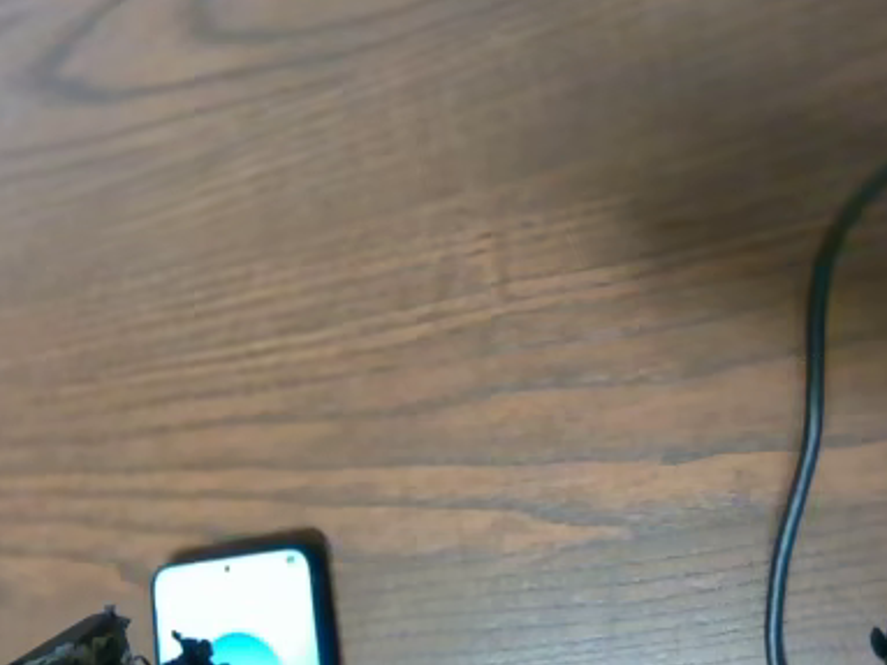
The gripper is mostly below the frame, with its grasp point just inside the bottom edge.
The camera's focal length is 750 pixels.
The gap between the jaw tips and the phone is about 207 mm.
